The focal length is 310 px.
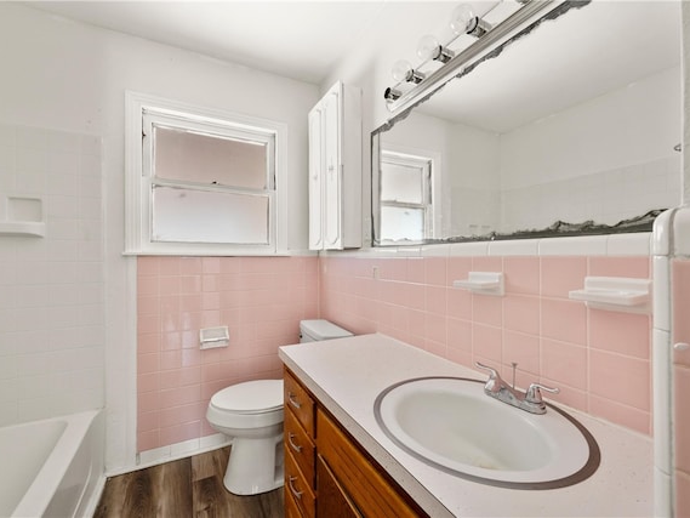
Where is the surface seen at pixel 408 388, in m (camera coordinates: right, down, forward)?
(0.19, 0.39, 0.95)

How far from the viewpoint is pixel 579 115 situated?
0.83 metres

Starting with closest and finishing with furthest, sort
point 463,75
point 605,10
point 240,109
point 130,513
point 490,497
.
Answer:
point 490,497, point 605,10, point 463,75, point 130,513, point 240,109

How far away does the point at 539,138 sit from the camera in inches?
36.4

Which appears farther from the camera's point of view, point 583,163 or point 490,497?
point 583,163

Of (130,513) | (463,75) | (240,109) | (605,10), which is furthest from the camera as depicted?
(240,109)

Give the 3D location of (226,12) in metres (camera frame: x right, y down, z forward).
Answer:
(-0.62, -1.29, 1.63)

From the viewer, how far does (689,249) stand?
31 cm

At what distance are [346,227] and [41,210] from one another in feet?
5.16

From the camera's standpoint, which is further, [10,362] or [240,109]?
[240,109]

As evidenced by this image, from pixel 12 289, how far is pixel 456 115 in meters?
2.21

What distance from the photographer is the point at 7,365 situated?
1.51 metres

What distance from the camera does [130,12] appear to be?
63.7 inches

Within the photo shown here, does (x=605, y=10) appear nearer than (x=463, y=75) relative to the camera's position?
Yes

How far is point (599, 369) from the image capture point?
2.57ft

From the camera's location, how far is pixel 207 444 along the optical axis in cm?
192

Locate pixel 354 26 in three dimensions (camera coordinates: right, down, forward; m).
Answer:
(0.05, -1.30, 1.75)

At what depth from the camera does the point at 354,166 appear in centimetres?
176

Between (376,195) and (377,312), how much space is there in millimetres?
609

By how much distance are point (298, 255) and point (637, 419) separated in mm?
1848

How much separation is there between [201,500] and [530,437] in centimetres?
158

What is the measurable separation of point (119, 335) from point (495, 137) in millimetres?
2064

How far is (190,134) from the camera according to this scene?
2013 millimetres
